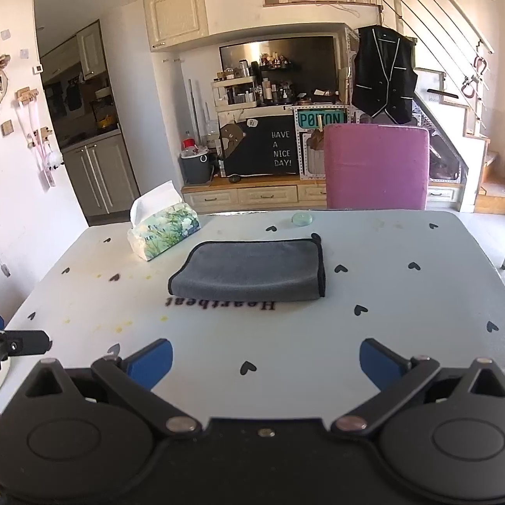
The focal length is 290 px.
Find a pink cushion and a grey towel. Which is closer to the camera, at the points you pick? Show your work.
Pink cushion: pixel (375, 165), depth ≈ 176.2 cm
Grey towel: pixel (282, 270), depth ≈ 55.5 cm
Compare the depths: 55.5 < 176.2
Closer to the camera: grey towel
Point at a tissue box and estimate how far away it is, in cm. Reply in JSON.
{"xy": [159, 232], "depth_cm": 65.2}
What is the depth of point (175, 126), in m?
2.131
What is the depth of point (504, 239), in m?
1.735
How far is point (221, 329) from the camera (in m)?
0.477
